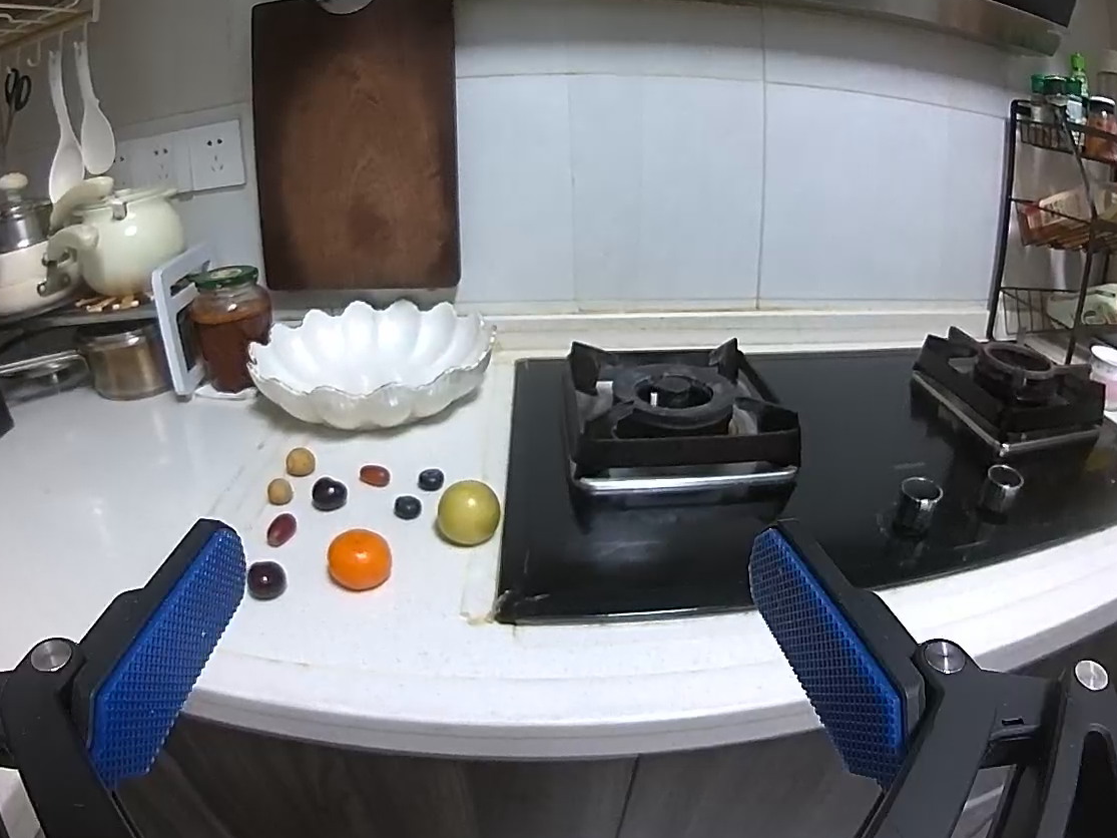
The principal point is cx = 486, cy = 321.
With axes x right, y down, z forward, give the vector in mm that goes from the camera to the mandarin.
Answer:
(-94, 151, 397)
